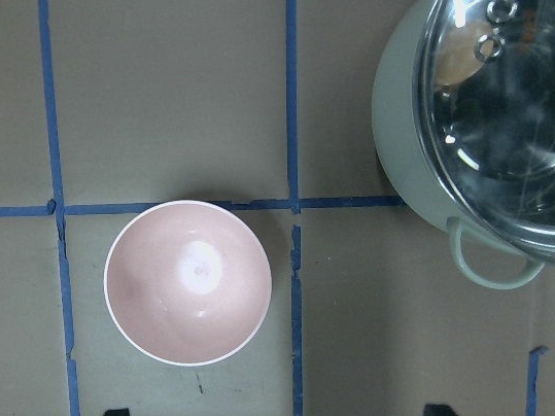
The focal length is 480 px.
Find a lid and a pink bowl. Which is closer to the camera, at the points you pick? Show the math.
Lid: at (475, 50), depth ~ 33.7 cm
Pink bowl: at (186, 273), depth ~ 47.4 cm
Compare the depths: 33.7 < 47.4
Closer: lid
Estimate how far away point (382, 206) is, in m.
0.46
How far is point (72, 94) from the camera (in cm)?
45.9
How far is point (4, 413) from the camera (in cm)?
51.5
